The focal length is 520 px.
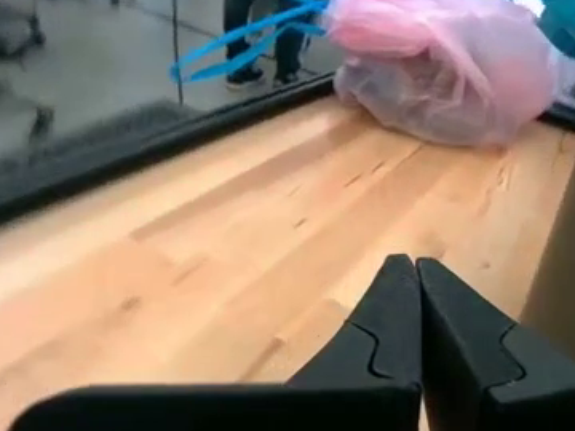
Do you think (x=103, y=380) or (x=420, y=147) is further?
(x=420, y=147)

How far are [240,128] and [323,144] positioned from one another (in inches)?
3.13

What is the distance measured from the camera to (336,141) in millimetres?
503

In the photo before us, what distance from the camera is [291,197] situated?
1.350ft

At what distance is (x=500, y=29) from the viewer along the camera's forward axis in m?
0.525

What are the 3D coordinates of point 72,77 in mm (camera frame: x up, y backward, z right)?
(626, -2491, -952)

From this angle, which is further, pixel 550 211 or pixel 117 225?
pixel 550 211

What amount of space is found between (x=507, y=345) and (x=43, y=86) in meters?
2.591

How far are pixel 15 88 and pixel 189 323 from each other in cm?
237.4

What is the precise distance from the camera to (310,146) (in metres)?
0.489

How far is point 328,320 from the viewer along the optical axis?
30.7cm

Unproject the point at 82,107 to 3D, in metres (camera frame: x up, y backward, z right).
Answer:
(0.442, -2.254, -0.822)

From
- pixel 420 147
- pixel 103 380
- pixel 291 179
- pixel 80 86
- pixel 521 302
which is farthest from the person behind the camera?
pixel 80 86

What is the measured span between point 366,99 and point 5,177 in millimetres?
352

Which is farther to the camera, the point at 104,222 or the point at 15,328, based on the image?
the point at 104,222

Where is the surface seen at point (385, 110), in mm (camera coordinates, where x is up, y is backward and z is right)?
(115, -557, 108)

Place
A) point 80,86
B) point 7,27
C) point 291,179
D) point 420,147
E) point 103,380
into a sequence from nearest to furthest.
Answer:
point 103,380, point 291,179, point 420,147, point 80,86, point 7,27

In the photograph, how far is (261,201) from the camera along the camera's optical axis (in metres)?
0.402

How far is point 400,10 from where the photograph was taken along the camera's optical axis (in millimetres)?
525

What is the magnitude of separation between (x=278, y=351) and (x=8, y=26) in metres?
3.069

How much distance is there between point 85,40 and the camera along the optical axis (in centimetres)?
289.8

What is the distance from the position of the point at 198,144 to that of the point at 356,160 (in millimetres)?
141

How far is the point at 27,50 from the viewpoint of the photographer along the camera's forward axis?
2.677 m
